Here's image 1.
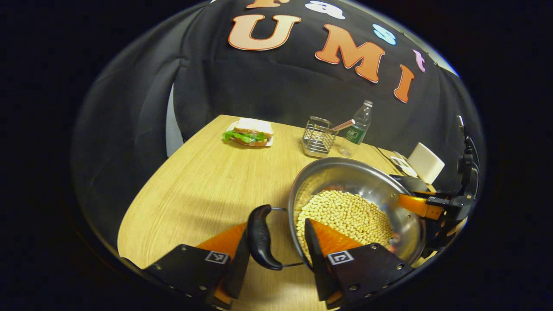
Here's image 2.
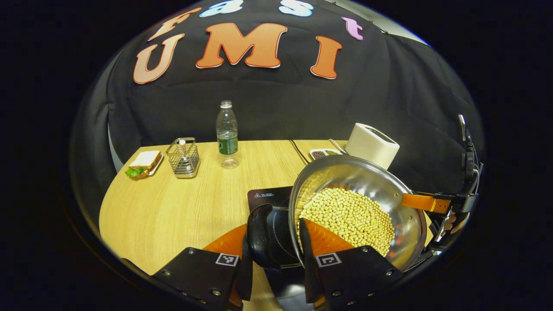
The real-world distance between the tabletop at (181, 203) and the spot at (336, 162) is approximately 379 mm.
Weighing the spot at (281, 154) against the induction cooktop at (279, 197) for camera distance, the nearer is the induction cooktop at (279, 197).
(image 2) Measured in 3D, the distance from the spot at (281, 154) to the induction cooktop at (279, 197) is 278 mm.
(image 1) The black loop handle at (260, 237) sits 97 mm from the camera.
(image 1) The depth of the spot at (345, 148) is 448 mm.
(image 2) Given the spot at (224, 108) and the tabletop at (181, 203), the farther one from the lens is the spot at (224, 108).
